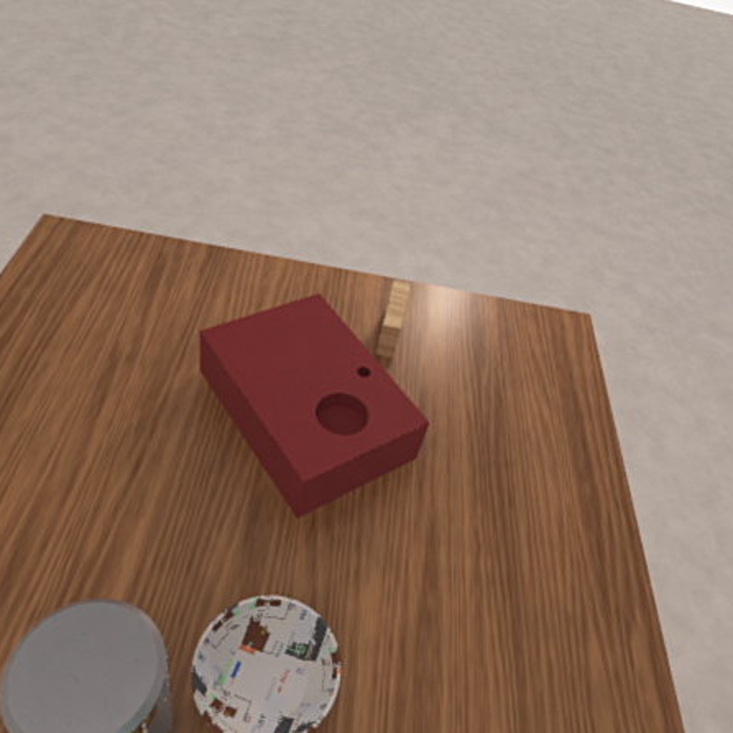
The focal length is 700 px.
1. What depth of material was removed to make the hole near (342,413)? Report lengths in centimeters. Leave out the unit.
1.6
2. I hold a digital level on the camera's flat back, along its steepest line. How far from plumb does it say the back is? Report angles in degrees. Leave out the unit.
46
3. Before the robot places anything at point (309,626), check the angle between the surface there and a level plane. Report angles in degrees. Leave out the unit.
57
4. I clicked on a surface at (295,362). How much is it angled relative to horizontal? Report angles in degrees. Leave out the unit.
0
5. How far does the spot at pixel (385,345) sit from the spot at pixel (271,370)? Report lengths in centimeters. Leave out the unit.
13.4
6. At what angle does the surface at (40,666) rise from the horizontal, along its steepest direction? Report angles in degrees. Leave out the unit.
0
